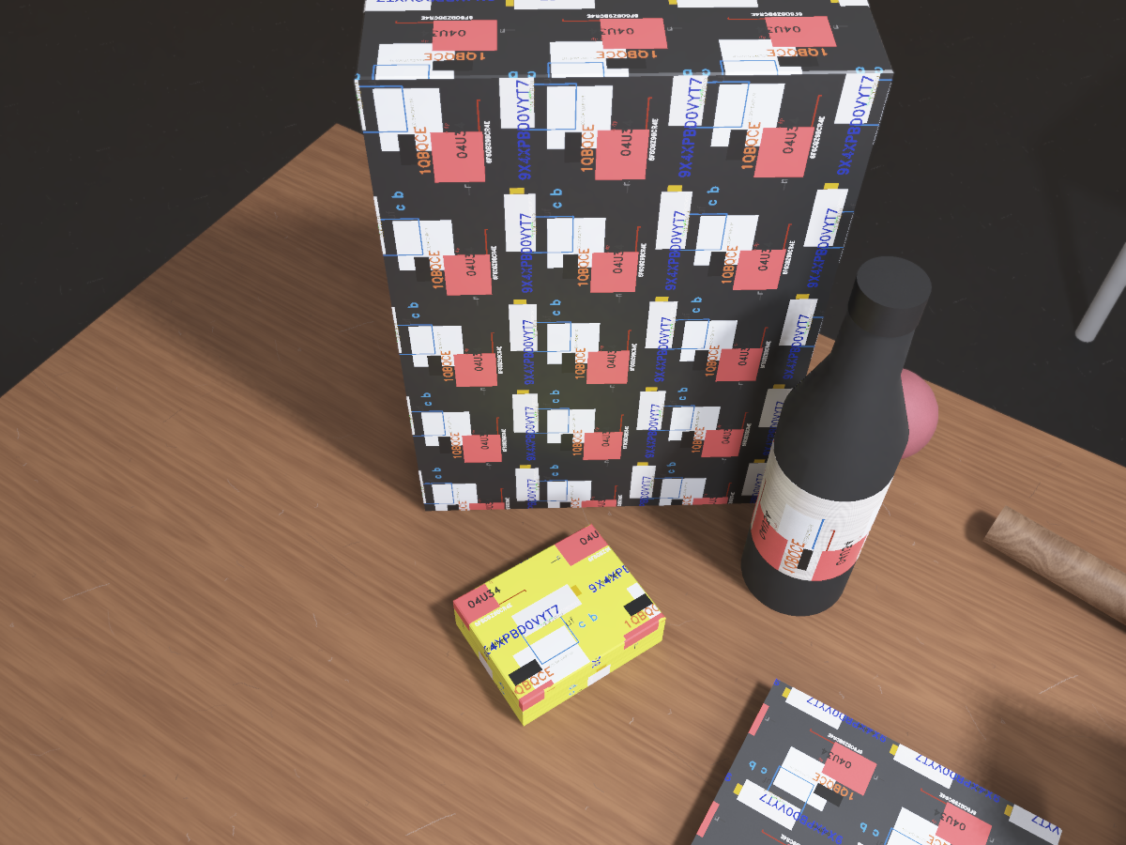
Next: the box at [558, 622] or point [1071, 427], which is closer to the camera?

the box at [558, 622]

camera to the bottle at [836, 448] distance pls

roughly 493 millimeters

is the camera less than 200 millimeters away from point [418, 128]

nope

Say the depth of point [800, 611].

roughly 603 millimeters

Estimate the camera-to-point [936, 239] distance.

roughly 1778 millimeters

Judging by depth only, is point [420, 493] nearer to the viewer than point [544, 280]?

nope

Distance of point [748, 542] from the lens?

roughly 603 millimeters

